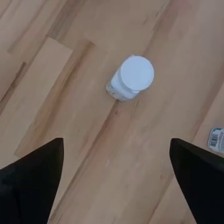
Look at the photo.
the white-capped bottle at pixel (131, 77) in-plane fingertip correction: Right 2.2cm, then up 1.7cm.
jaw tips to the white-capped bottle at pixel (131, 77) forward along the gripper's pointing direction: 12.9cm.
